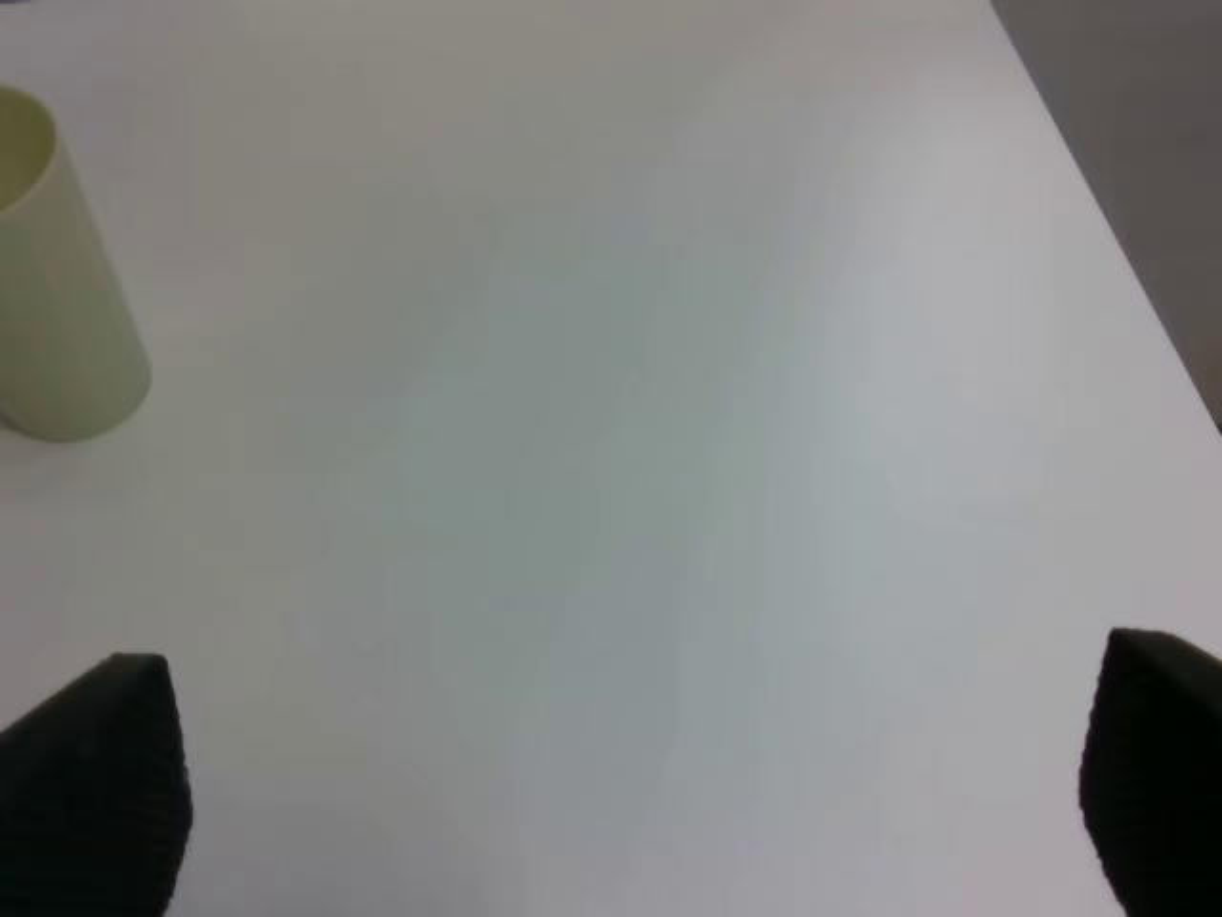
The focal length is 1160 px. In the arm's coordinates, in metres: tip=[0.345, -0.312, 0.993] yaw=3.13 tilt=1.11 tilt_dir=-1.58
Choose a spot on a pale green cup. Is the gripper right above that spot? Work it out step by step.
Pale green cup: at (58, 306)
Where the gripper would land: below the image
Offset right in the image ≈ -0.176 m
Offset up in the image ≈ 0.238 m
Image right, in the arm's axes = (cos(yaw), sin(yaw)) = (cos(3.13), sin(3.13)) = (-1.000, 0.012)
Image up, in the arm's axes = (-sin(yaw), cos(yaw)) = (-0.012, -1.000)
Move = offset right × image right + offset up × image up = -0.176 × (-1.000, 0.012) + 0.238 × (-0.012, -1.000) = (0.173, -0.240) m
Goal = tip + move = (0.345, -0.312) + (0.173, -0.240) = (0.518, -0.552) m
Distance to move = √(0.173² + (-0.240)²) = 0.296 m
Lined up (within 0.02 m)? 0.296 ≥ 0.02, so no
